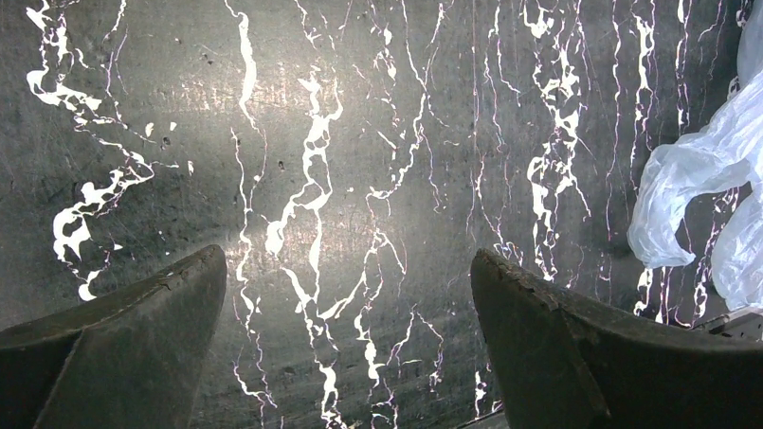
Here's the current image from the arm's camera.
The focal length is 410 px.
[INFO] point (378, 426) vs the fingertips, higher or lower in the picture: Lower
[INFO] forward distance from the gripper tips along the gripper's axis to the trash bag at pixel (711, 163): 6.8 in
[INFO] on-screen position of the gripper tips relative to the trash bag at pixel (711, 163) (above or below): Below
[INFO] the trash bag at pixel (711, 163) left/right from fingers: Right by 12.5 in
